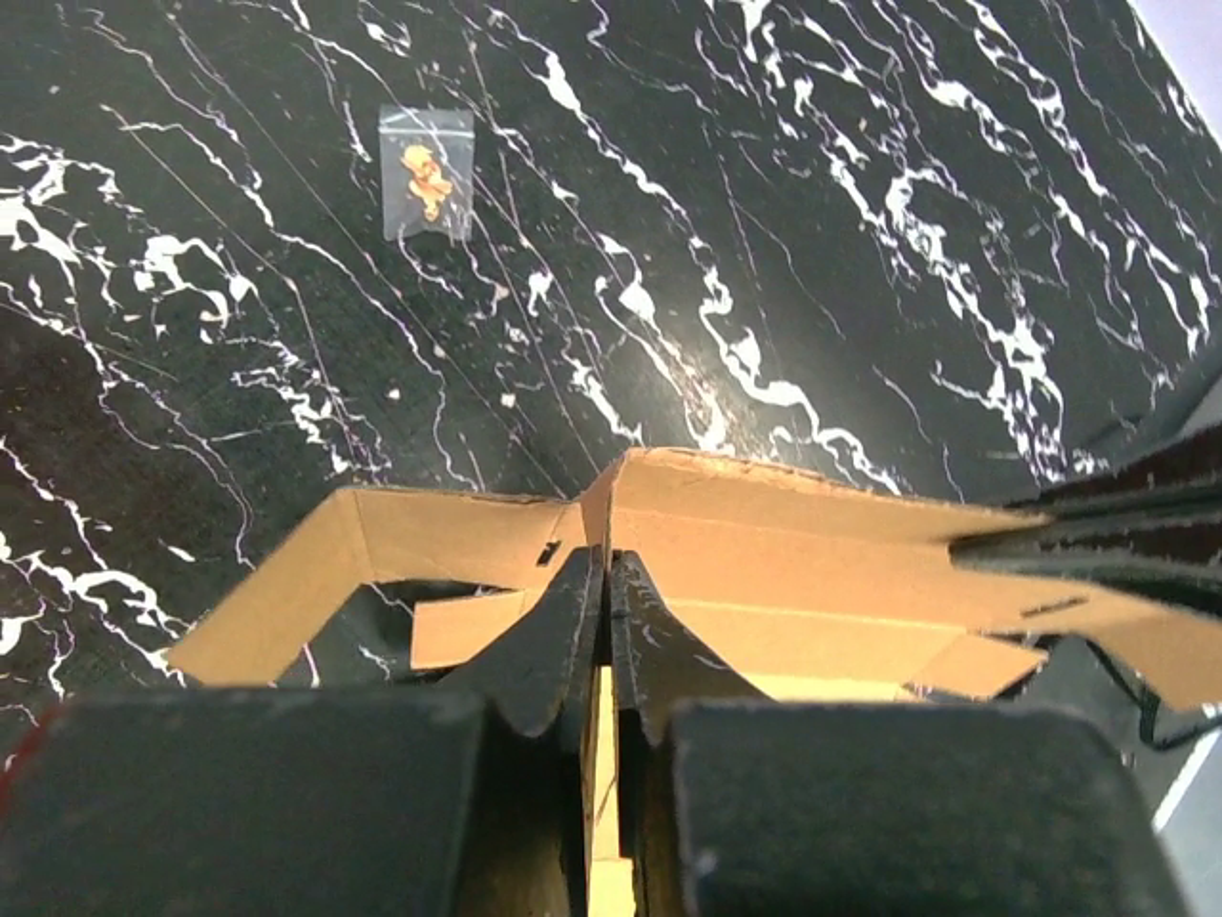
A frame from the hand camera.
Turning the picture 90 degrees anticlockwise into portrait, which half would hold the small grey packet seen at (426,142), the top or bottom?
bottom
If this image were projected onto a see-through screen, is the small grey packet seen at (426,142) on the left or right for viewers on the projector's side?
left
